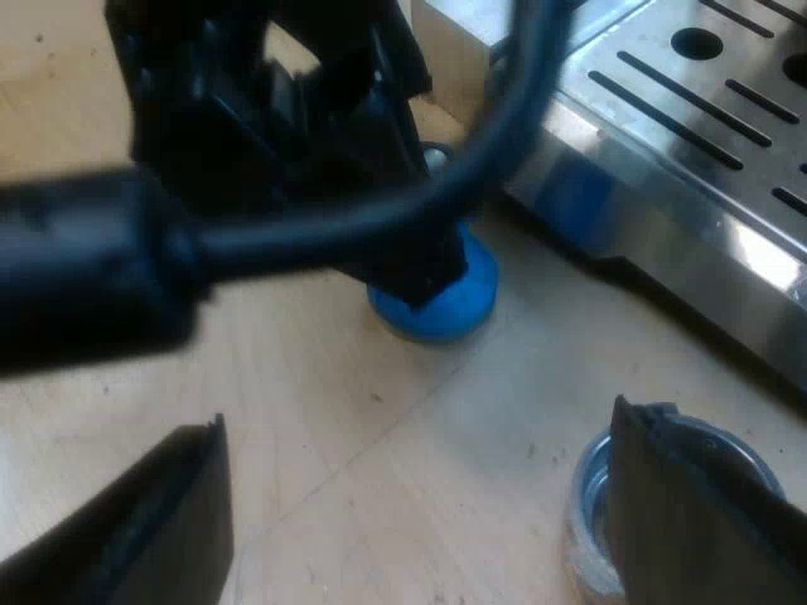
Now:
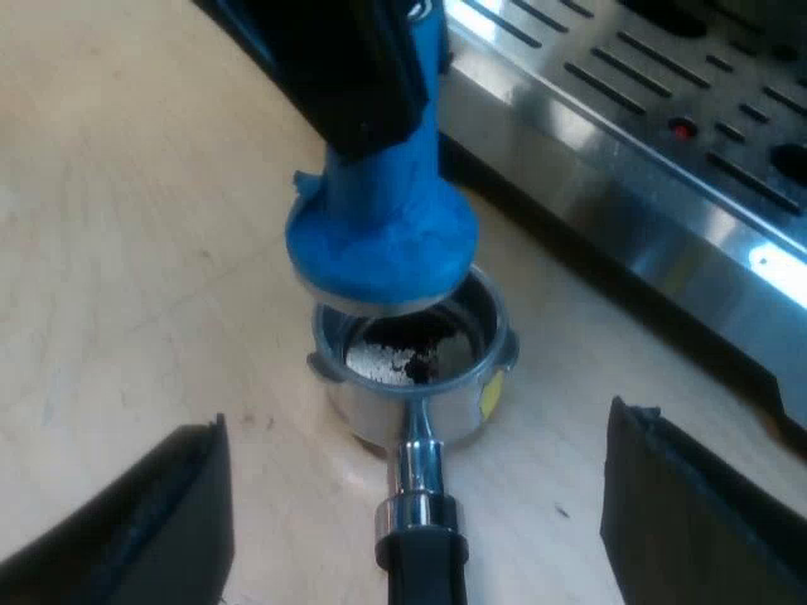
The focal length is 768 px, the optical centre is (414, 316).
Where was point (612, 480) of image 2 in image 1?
on the gripper
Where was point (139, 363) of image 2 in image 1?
[323, 534]
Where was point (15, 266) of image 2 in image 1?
[194, 418]
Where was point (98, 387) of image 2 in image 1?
[286, 563]
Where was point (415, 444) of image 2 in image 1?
out of view
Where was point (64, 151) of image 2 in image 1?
hidden
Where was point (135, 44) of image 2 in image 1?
hidden
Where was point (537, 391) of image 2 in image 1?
hidden
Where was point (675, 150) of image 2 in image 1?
out of view
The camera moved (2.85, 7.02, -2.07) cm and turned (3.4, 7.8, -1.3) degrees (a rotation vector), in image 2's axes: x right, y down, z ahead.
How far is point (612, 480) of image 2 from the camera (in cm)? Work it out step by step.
In image 1: it moves with the camera, so can't triangulate
Depth by eye ≈ 11.9 cm
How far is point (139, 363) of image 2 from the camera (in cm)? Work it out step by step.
In image 1: (323, 534)
Lens distortion: small
Corrected for the turn = (323, 534) rotated by (-3.4, -7.8, 1.3) degrees = (206, 587)
Shift in y = 587 − 363 = 224 px
Pixels from centre = 587 − 316 = 271 px
Depth = (focal length × move down − pixels from centre × move ahead) ÷ shift = (768 × 7.02 − 271 × (-2.07)) ÷ 224 = (5391.36 − (-560.97)) ÷ 224 = 5952.33 ÷ 224 = 26.6 cm
